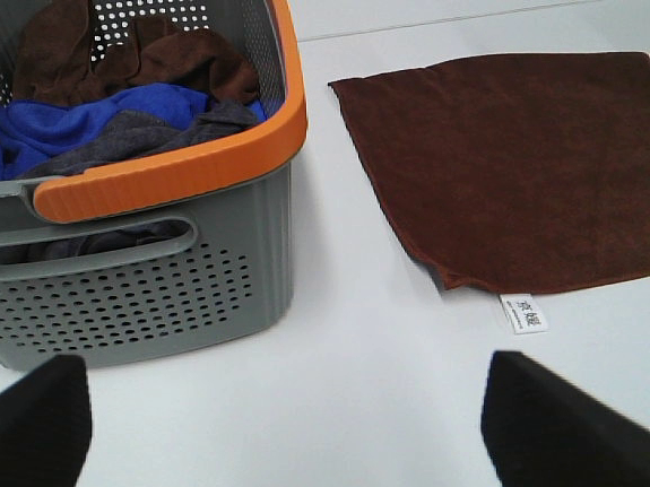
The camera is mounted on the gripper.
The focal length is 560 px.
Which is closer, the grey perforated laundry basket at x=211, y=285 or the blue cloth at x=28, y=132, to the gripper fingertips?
the grey perforated laundry basket
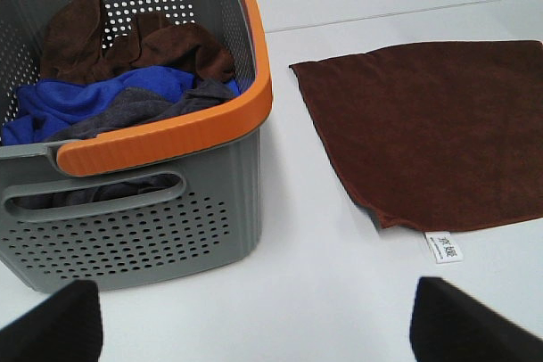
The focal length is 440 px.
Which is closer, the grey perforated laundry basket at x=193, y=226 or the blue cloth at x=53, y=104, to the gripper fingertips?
the grey perforated laundry basket
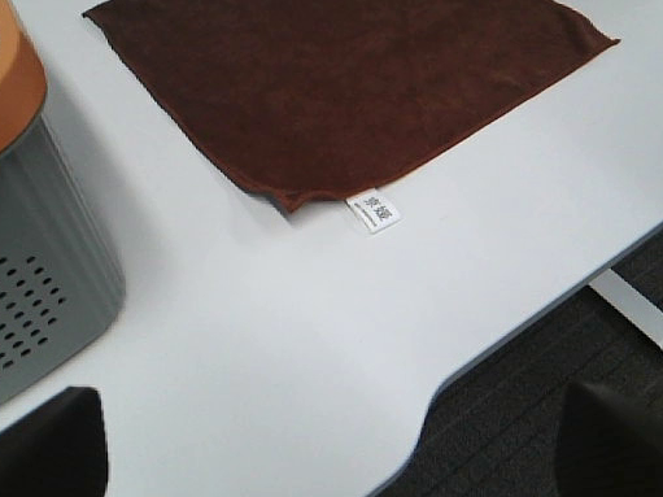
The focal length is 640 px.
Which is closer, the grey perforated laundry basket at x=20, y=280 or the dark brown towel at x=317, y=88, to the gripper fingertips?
the grey perforated laundry basket
